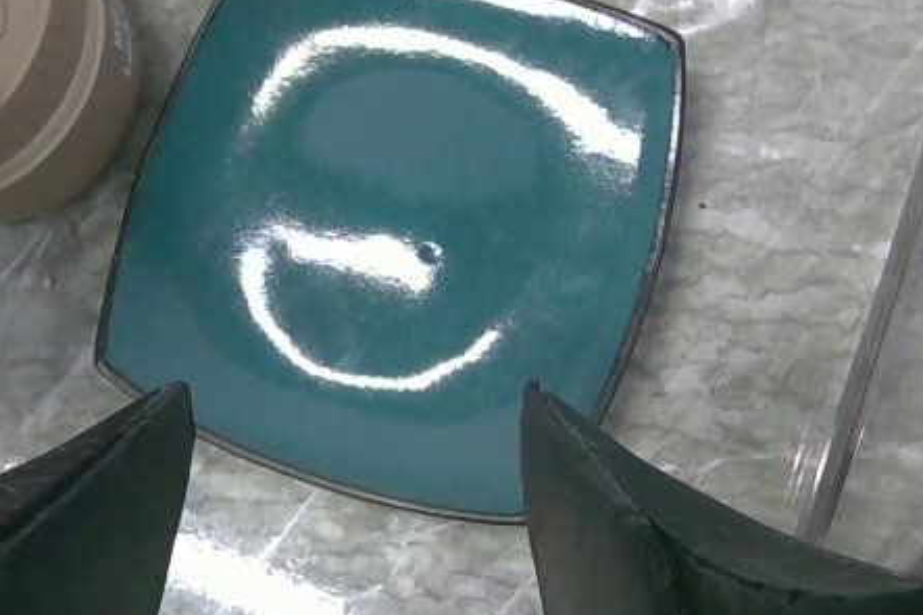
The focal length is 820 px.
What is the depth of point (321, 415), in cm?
27.7
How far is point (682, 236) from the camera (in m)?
0.280
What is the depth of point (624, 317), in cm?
26.1
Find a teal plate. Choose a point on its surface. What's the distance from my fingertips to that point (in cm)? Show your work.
Where the fingertips would meet: at (350, 406), depth: about 14.9 cm
Teal plate: at (386, 207), depth: about 29.0 cm
Forward = object depth - fingertip depth = 29.0 - 14.9 = 14.1 cm
Right of the fingertips: about 0.7 cm
Down from the fingertips: about -5.3 cm
Total distance = sqrt(forward^2 + right^2 + down^2) = sqrt(14.1^2 + 0.7^2 + (-5.3)^2) = 15.1 cm
